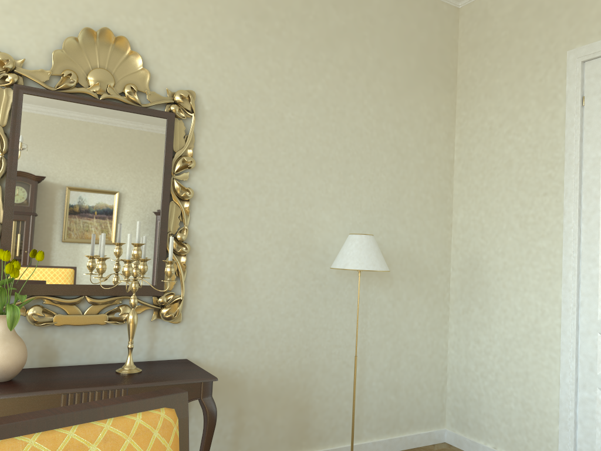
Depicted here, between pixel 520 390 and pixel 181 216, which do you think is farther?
pixel 520 390

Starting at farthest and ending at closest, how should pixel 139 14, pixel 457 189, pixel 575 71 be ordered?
pixel 457 189 → pixel 575 71 → pixel 139 14

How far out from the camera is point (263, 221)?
3330 millimetres

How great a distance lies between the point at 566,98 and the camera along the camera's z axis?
3390mm

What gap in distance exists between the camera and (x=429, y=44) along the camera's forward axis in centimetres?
411

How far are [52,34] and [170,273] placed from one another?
1.40 metres

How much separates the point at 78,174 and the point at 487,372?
3.05 meters

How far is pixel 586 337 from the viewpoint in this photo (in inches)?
126

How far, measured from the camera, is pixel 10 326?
89.2 inches

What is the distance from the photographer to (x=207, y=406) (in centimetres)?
254

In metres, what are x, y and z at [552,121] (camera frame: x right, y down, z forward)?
(1.69, -0.70, 3.49)

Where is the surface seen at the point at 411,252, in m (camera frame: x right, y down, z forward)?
(0.84, 0.21, 3.96)

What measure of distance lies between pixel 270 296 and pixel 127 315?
90cm

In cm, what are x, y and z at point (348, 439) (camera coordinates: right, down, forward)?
(34, 149, 363)

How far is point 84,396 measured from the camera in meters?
2.28

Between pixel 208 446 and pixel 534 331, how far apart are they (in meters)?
2.26

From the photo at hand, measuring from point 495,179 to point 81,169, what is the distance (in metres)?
2.82

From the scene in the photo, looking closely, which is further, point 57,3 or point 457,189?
point 457,189

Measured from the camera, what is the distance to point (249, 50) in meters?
3.30

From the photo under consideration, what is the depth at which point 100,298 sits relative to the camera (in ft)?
9.25

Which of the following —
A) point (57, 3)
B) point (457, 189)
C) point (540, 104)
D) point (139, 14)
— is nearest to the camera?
point (57, 3)

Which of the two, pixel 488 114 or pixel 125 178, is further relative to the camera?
pixel 488 114

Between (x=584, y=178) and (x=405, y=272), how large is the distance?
1.36 meters
